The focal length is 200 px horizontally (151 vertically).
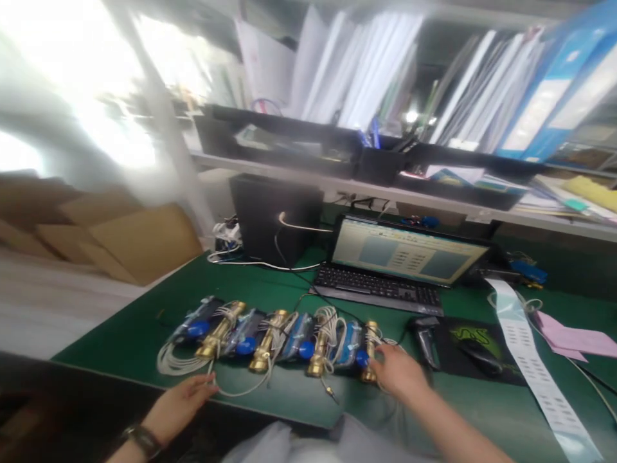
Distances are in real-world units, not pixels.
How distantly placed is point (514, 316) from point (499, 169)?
63.5 cm

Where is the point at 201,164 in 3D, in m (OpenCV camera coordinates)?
(-0.266, -0.225, 0.574)

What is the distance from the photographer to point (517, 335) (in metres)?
0.523

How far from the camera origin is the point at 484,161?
381mm

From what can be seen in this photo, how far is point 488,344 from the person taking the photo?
51.4 cm

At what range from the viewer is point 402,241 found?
557mm

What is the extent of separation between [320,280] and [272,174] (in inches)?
17.85

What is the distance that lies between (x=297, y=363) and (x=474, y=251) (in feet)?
1.951

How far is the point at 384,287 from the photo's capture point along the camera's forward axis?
0.660 m

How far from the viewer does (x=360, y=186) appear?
17.94 inches

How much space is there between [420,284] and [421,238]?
279 millimetres

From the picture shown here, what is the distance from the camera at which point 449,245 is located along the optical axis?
0.508 metres

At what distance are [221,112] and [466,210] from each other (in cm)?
59.1

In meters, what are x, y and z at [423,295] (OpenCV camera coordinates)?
(0.390, 0.289, 0.635)

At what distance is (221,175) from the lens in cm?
59.9

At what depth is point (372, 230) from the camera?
0.561 metres

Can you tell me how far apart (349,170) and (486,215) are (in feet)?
1.134

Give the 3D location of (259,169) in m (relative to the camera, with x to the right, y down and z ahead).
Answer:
(-0.115, -0.198, 0.524)
